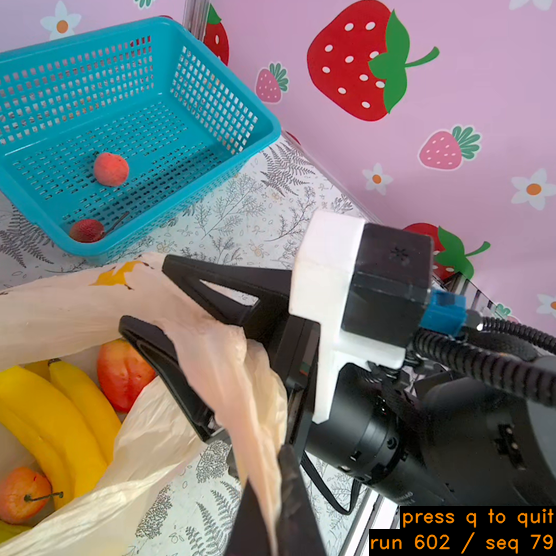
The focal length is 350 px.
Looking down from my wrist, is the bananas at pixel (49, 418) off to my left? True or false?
True.
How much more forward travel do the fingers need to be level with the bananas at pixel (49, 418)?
17.0 cm.
